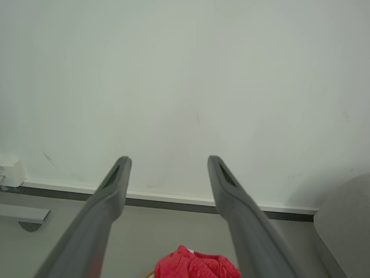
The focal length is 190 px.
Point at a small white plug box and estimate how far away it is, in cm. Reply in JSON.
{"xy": [7, 169], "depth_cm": 59.5}
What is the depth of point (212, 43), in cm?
45.1
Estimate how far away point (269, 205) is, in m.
0.703
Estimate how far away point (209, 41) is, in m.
0.449
